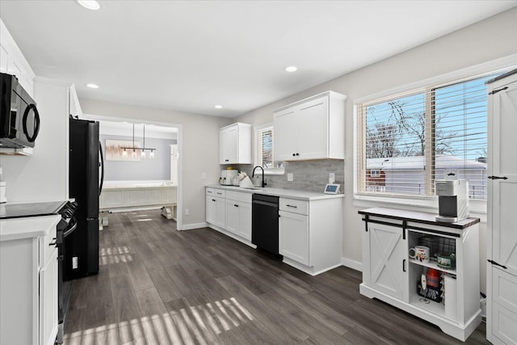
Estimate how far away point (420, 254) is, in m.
2.100
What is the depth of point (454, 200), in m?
1.994
